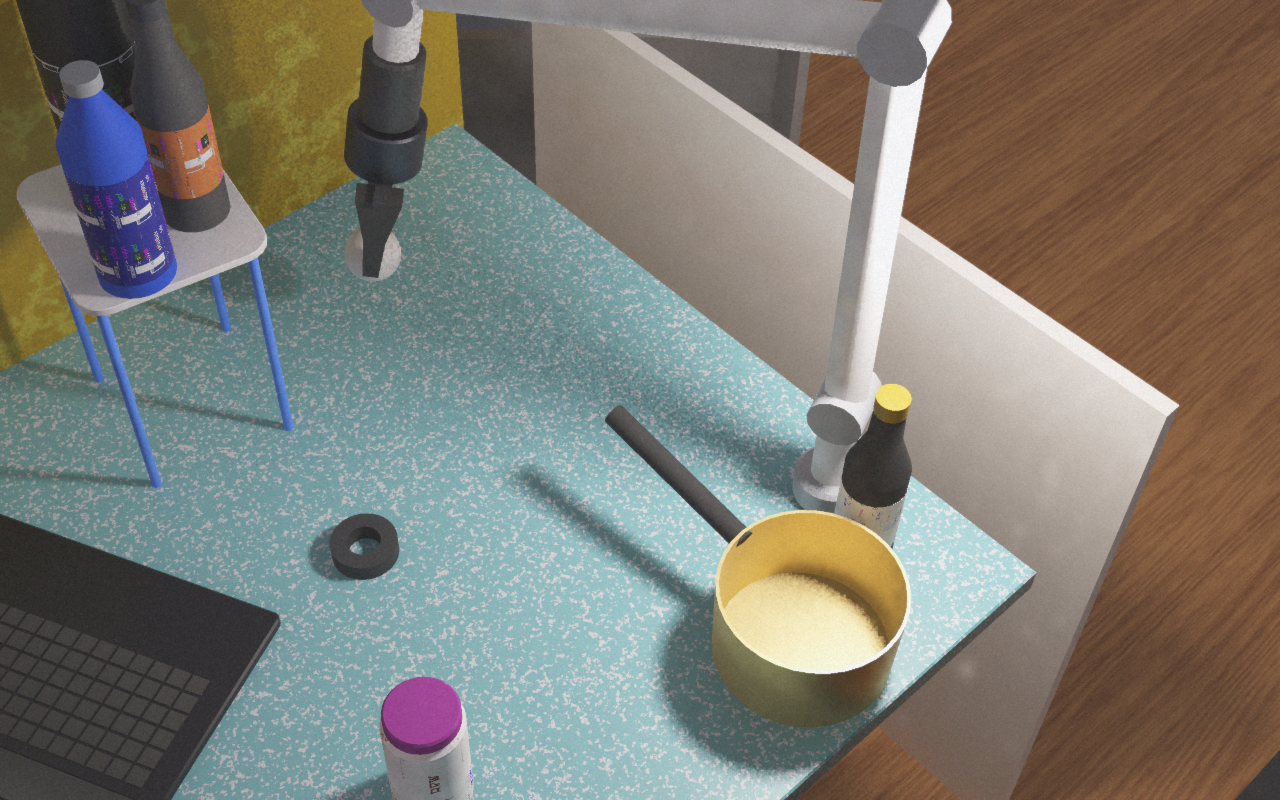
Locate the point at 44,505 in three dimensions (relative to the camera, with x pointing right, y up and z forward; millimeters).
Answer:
(-573, -102, 1563)

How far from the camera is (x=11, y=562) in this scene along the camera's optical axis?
1505 millimetres

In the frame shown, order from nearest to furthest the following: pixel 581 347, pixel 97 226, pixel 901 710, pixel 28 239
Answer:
pixel 97 226 → pixel 28 239 → pixel 581 347 → pixel 901 710

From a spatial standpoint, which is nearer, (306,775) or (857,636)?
(306,775)

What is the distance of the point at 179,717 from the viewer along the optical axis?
4.606 feet

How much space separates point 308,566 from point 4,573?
0.905 feet

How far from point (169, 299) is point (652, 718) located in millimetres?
719

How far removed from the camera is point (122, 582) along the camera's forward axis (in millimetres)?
1494

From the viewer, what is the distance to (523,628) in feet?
4.879

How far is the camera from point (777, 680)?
137.8 centimetres

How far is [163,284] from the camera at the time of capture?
139.0 cm

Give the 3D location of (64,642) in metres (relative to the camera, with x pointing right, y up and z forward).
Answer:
(-0.514, -0.217, 1.449)

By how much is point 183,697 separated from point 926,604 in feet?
2.221

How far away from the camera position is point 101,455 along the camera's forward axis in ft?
5.263

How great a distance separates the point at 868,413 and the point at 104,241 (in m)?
0.680

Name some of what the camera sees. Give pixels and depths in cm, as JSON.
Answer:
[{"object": "jar", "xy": [426, 742], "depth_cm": 125.7}]

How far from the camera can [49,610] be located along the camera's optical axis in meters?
1.472

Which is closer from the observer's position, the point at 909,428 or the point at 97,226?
the point at 97,226
